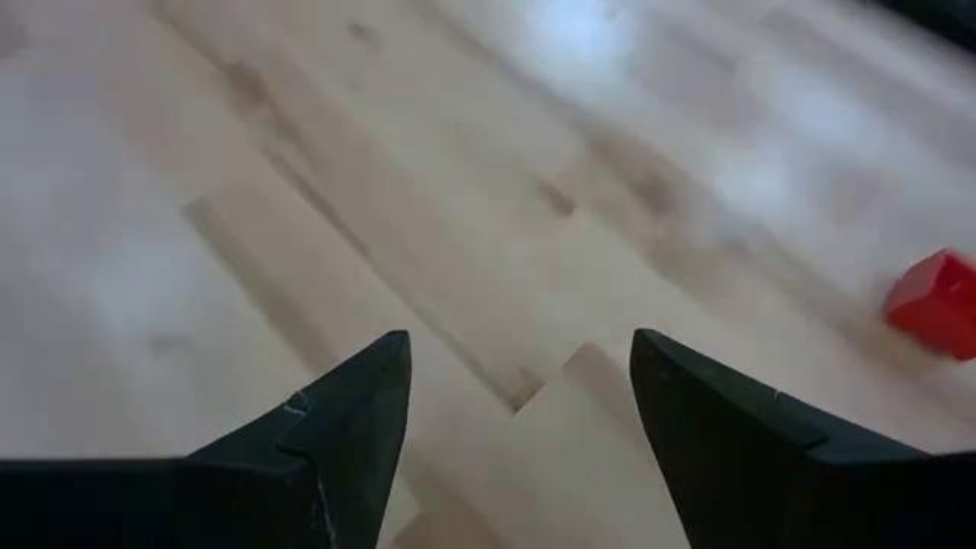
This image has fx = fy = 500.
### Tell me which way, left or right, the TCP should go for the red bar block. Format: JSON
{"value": "right"}

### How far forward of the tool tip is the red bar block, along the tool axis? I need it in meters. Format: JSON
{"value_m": 0.082}

